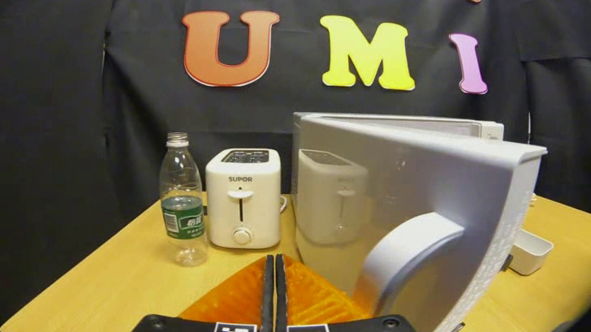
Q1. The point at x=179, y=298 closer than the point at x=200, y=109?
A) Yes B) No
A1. A

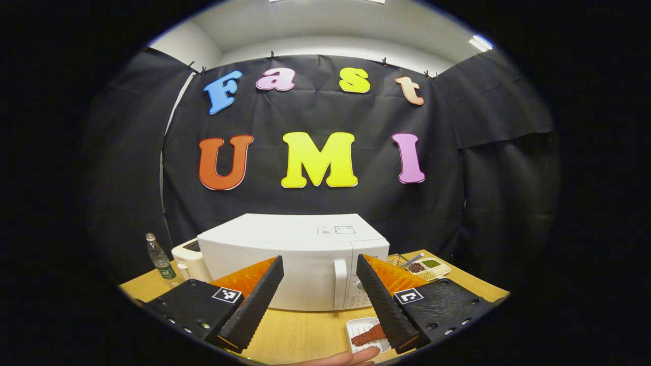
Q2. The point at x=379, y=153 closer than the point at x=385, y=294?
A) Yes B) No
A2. B

